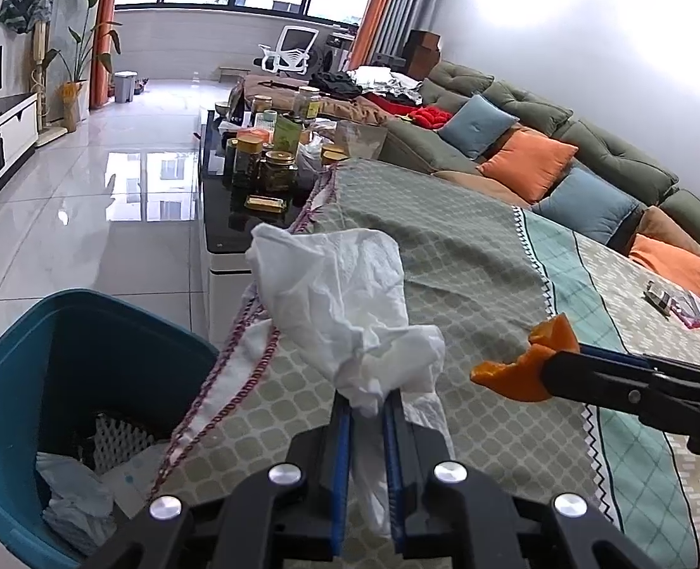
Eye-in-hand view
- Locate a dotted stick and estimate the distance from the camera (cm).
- I can't answer that: there isn't a dotted stick in the photo.
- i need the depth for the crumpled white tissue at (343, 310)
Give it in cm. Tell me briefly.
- Looks like 12.1 centimeters.
